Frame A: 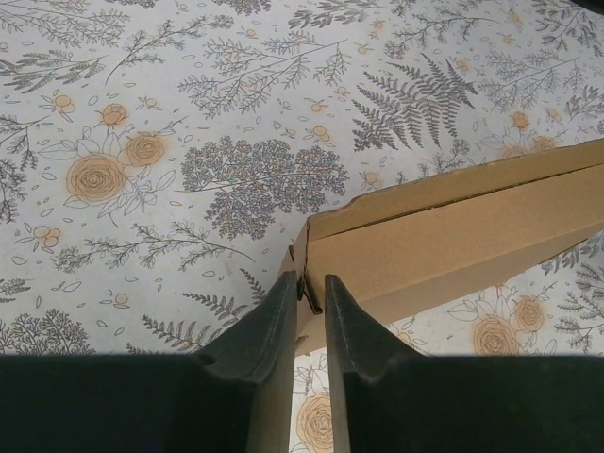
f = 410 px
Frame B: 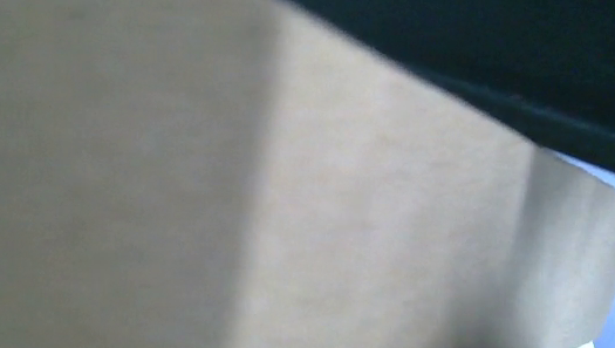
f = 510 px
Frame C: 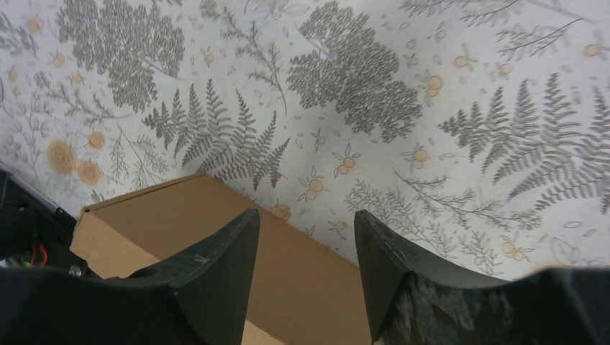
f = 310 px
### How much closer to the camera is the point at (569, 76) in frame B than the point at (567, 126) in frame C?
6.8 inches

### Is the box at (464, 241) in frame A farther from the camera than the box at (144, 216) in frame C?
no

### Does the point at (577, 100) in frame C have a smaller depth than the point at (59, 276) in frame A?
yes

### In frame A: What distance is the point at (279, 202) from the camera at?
about 12.6 inches

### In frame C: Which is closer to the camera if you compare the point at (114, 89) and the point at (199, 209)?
the point at (199, 209)

